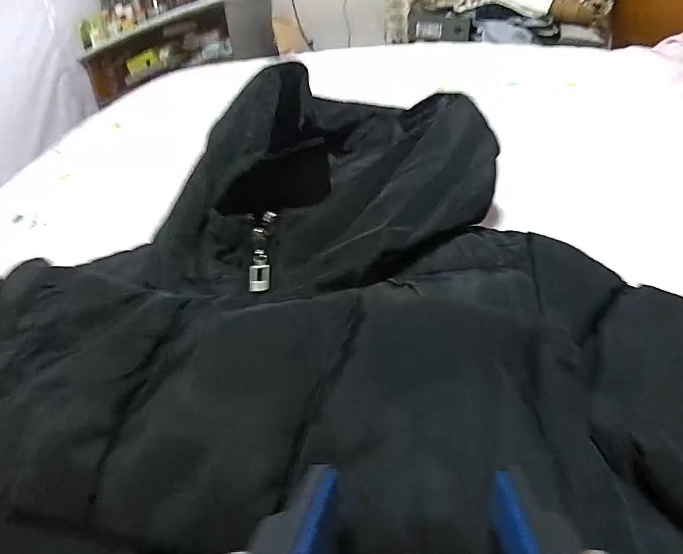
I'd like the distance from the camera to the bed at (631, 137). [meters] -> 0.430 m.
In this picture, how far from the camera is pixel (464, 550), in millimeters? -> 123 mm.
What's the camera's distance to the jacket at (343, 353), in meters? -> 0.204 m.
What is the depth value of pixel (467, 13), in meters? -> 1.360 m.
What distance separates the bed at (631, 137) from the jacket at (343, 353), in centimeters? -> 45.6 cm.
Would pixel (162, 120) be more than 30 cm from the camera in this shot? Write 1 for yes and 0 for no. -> 1
